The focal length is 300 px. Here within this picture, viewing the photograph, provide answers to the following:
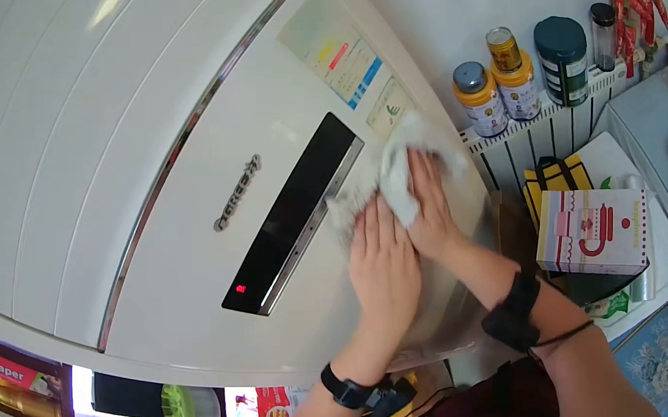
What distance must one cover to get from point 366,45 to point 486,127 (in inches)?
20.41

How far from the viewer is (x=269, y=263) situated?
283 mm

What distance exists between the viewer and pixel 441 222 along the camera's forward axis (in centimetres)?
33.1

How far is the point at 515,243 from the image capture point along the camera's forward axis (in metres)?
0.869

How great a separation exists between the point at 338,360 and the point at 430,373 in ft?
2.892

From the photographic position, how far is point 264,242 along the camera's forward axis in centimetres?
27.0

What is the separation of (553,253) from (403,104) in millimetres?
376

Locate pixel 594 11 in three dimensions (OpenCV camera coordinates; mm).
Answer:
(593, -441, 379)

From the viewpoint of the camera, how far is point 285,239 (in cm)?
28.6

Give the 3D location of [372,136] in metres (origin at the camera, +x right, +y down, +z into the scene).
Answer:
(0.040, -0.076, 0.313)

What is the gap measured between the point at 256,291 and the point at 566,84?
73.3cm

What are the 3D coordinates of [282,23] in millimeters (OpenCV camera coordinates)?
(-42, -145, 204)

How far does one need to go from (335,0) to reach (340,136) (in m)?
0.133

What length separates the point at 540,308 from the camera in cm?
27.9

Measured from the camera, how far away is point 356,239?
32.4cm

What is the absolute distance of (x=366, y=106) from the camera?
0.963ft

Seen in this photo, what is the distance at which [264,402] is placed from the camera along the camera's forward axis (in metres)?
0.621

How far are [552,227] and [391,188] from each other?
1.193 feet
